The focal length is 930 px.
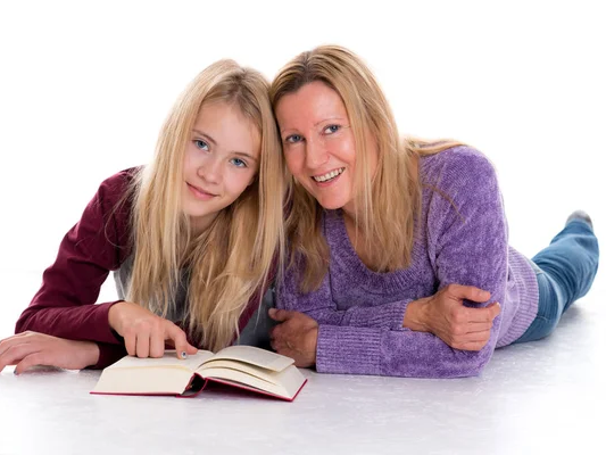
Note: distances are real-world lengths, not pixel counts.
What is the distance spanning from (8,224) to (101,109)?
2.64 feet

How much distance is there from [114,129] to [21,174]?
55 centimetres

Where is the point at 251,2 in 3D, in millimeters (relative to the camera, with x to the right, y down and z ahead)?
(-258, -1131, 4683)

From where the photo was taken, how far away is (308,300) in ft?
8.98

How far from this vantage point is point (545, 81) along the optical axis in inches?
192

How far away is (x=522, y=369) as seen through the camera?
2725 mm

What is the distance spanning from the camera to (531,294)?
10.1 ft

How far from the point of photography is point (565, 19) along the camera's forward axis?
4.86 meters

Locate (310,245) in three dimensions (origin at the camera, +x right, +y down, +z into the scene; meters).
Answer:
(0.02, 0.05, 2.75)

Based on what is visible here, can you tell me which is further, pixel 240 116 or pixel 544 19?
pixel 544 19

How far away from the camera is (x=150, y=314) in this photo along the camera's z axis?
242 cm

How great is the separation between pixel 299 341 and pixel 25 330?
30.0 inches

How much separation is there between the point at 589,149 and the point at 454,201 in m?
2.77

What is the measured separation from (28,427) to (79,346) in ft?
1.69

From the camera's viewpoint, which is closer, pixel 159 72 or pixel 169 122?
pixel 169 122

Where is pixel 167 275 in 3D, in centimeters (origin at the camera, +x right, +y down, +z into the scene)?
(-39, 14, 269)

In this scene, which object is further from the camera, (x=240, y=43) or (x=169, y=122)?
(x=240, y=43)

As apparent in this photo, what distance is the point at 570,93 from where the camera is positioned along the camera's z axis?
493cm

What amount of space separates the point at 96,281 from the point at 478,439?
47.8 inches

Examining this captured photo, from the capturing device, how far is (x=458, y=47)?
4738mm

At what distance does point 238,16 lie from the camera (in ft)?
15.3
